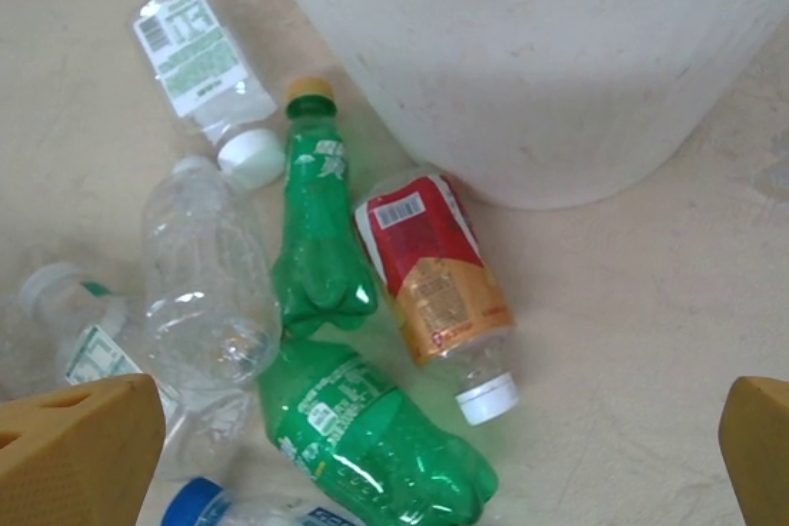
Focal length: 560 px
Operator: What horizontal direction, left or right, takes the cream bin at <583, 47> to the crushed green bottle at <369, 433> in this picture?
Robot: Left
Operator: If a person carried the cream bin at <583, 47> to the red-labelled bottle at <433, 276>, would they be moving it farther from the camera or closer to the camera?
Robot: Farther
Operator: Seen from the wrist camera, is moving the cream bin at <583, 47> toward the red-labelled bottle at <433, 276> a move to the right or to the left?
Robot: Left
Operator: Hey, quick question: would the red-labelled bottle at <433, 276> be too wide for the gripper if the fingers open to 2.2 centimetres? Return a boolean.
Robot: True
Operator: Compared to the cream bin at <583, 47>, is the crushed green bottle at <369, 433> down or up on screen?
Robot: Down
